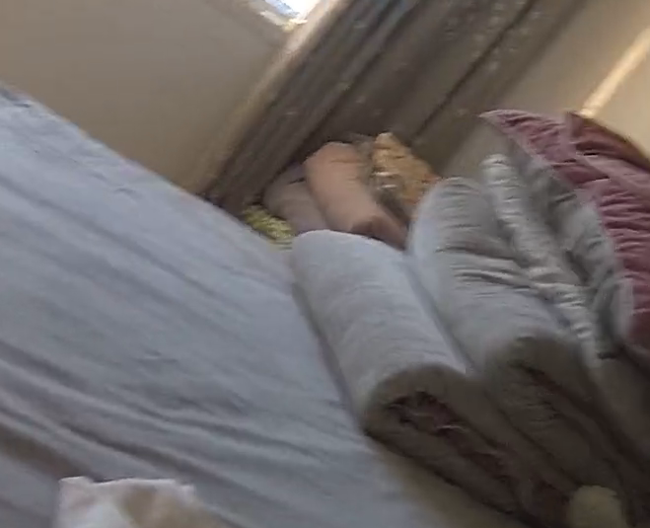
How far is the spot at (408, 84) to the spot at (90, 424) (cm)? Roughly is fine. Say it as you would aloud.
Two hundred twenty-seven centimetres.
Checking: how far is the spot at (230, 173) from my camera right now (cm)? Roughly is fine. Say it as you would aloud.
Two hundred forty-two centimetres.
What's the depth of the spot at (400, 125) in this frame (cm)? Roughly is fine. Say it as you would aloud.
Two hundred sixty-two centimetres.
